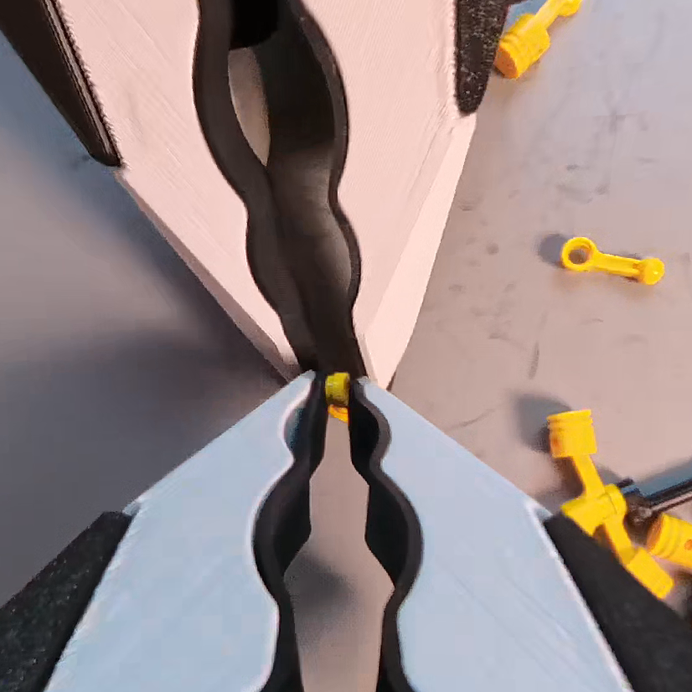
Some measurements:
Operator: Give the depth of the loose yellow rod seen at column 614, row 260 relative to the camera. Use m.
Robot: 0.160 meters.
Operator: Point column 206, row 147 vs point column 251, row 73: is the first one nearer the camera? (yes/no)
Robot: Yes.
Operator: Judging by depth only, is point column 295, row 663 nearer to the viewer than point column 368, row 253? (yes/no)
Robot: Yes.
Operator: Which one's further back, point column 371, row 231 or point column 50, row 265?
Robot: Point column 50, row 265.
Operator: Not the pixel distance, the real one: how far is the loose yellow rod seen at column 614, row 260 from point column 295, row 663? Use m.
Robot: 0.122 meters.
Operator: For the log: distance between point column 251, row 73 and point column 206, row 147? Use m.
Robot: 0.059 meters.
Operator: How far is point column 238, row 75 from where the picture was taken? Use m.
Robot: 0.169 meters.
